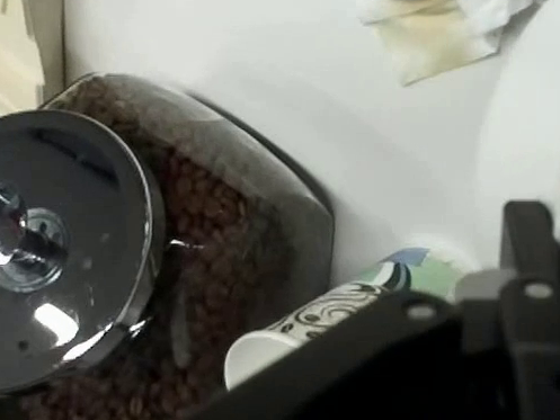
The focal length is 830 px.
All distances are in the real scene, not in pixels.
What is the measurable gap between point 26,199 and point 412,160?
17.9 cm

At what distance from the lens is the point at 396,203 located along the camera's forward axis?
0.43 metres

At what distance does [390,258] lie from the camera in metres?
0.42

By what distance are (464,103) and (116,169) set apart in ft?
0.52

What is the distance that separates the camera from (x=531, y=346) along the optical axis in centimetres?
10.5

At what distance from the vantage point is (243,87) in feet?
1.55

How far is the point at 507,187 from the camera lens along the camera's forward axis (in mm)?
171

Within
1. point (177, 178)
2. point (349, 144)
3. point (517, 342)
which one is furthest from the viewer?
point (349, 144)

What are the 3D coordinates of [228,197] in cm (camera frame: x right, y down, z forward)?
(-2.3, -0.6, 39.6)

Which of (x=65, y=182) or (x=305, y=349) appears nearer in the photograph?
(x=305, y=349)

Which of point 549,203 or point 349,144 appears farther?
point 349,144

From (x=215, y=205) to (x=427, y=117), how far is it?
0.11m

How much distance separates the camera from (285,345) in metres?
0.35

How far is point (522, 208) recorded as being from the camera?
159 mm

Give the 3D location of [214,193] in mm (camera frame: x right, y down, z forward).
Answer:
(-30, -8, 395)

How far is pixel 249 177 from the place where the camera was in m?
0.41

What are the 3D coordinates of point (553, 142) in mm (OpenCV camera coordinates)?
(54, -13, 157)

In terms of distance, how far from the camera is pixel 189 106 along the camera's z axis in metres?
0.45

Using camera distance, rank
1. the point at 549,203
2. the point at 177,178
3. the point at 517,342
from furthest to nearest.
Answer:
the point at 177,178 > the point at 549,203 > the point at 517,342

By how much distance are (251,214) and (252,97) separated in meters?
0.10

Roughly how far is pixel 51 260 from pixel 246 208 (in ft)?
0.29

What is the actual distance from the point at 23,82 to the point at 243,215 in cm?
29.2
